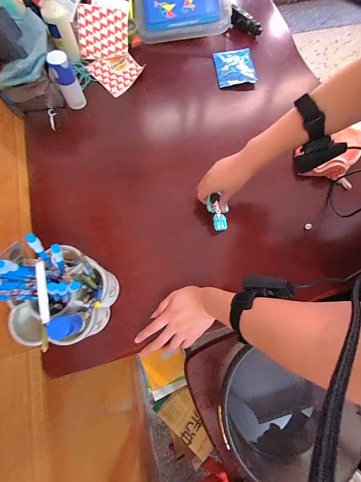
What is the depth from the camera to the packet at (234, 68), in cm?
62.7
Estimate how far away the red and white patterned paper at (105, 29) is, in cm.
60.1
